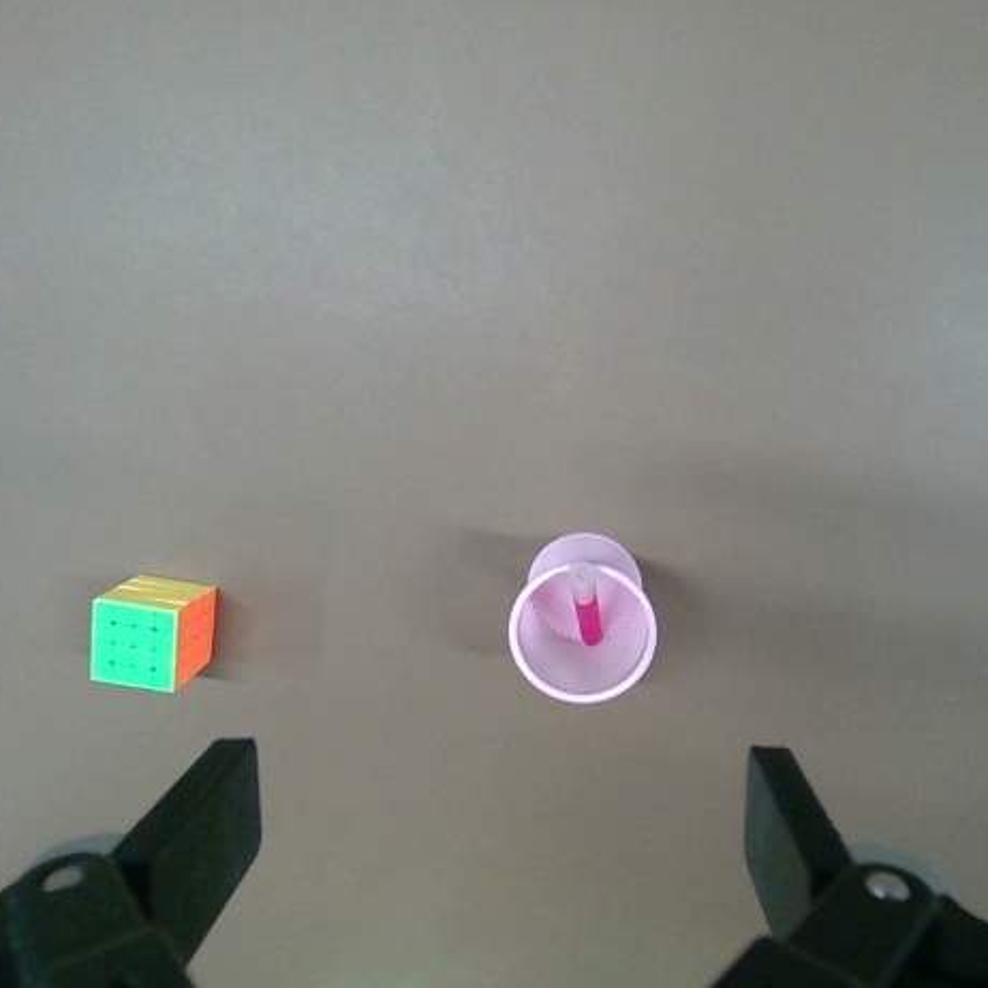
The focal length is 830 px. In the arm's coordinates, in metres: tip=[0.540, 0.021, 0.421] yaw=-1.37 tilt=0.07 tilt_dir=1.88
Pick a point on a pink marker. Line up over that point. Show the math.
Pink marker: pixel (580, 572)
Where the gripper would land: (584, 513)
Gap right in the picture ≈ 0.001 m
Gap up in the picture ≈ -0.023 m
Picture right, in the arm's axes = (cos(yaw), sin(yaw)) = (cos(-1.37), sin(-1.37)) = (0.199, -0.980)
Picture up, in the arm's axes = (-sin(yaw), cos(yaw)) = (0.980, 0.199)
Move = gap right · picture right + gap up · picture up = 0.001 · (0.199, -0.980) + (-0.023) · (0.980, 0.199) = (-0.022, -0.006) m
Goal = tip + move = (0.540, 0.021) + (-0.022, -0.006) = (0.518, 0.015) m
Length of the move = √((-0.022)² + (-0.006)²) = 0.023 m
Already lined up (within 0.02 m)? 0.023 ≥ 0.02, so no
